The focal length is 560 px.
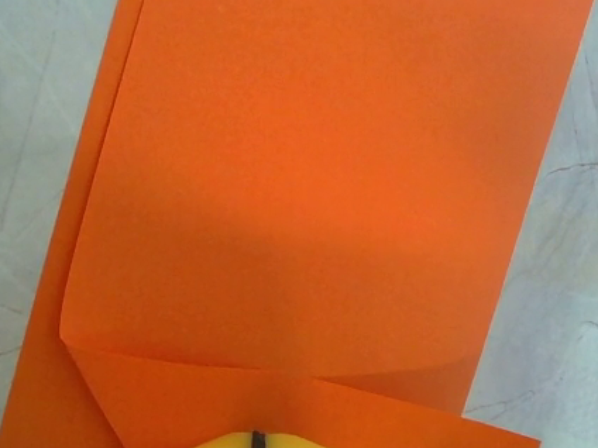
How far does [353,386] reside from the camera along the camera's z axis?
0.349 feet

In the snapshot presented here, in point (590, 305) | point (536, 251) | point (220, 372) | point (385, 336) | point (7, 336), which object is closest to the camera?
point (7, 336)

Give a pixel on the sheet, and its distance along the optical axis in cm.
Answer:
(333,171), 9.5 cm

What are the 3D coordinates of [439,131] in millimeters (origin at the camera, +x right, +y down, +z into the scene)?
(27, -18, 111)

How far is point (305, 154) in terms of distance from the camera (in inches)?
3.58

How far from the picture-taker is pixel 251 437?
85 mm

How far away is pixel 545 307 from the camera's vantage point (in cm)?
14.7

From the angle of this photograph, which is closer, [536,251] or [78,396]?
[78,396]

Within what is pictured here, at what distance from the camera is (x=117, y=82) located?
7.0cm

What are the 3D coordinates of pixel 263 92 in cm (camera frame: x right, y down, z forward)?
(-0.6, -2.0, 8.4)

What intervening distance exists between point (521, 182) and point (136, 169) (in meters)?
0.09

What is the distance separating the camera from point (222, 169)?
0.268 feet

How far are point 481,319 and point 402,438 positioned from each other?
0.03 meters

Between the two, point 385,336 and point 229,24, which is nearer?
point 229,24

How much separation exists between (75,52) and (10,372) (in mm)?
41

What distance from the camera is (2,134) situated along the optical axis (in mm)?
62

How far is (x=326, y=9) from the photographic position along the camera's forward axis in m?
0.09

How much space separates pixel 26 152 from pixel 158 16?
0.081 feet
